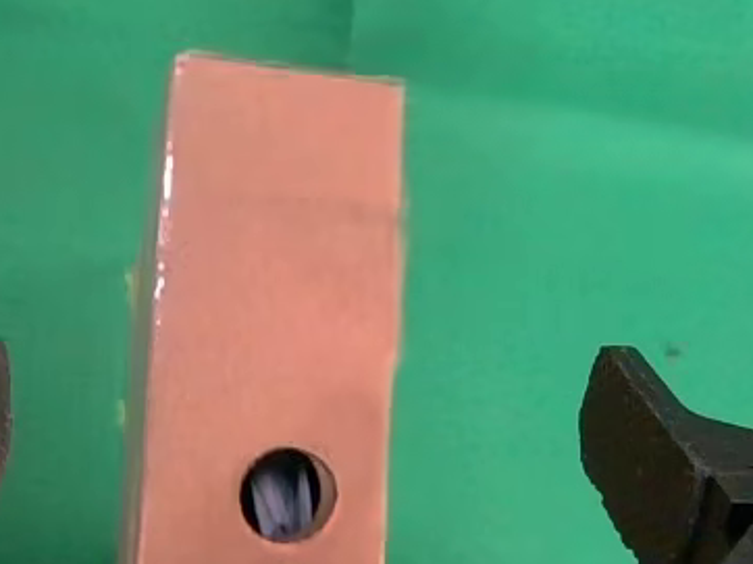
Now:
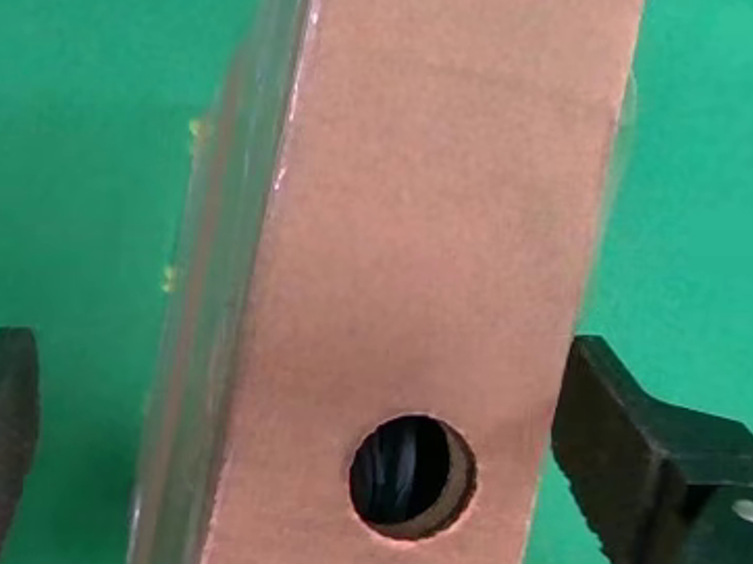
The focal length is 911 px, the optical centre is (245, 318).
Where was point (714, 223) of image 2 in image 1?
[590, 301]
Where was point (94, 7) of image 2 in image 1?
[31, 190]
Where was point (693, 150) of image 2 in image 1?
[560, 242]
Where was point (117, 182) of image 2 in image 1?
[67, 335]
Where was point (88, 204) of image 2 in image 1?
[43, 358]
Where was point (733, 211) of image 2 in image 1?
[604, 288]
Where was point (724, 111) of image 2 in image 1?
[579, 206]
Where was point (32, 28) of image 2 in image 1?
out of view
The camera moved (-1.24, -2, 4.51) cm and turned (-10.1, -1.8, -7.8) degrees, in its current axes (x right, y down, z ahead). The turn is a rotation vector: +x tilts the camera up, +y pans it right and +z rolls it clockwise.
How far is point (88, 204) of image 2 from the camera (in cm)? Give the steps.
Same point in image 1: (43, 358)
Lens distortion: small
Corrected for the turn = (43, 358) rotated by (10.1, 1.8, 7.8) degrees = (78, 171)
Parallax in y = 171 - 204 = -33 px
Pixels from centre = 171 - 318 = -147 px
Depth = (focal length · move down - pixels from centre · move ahead) / parallax = (911 · (-2) - (-147) · 4.51) / (-33) = (-1822 - (-662.97)) / (-33) = -1159.03 / (-33) = 35.1 cm
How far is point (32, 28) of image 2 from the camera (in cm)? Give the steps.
Same point in image 1: out of view, so can't triangulate
Depth ≈ 35.3 cm
